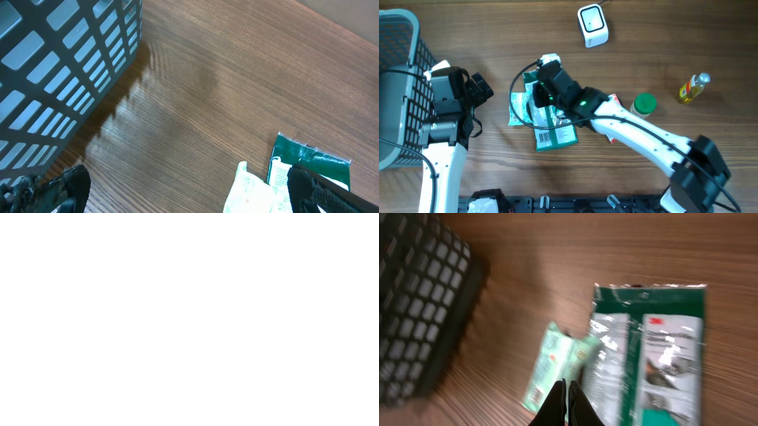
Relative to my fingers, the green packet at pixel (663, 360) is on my right.
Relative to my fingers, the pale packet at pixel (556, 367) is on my left.
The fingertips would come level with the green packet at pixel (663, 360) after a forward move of 11.4 centimeters.
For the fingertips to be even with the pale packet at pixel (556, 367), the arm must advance 12.7 centimeters.
